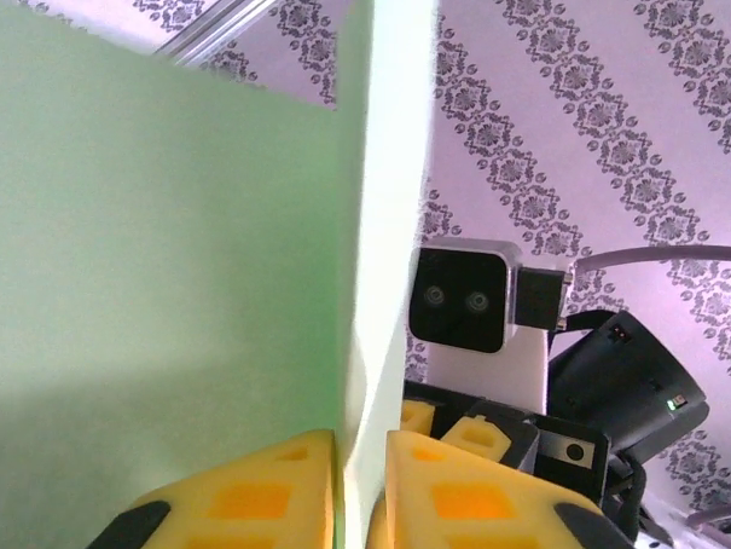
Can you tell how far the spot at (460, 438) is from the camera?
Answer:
Looks like 15.6 cm.
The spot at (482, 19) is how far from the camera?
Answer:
Maybe 65.6 cm.
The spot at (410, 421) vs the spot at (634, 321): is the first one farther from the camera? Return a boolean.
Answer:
false
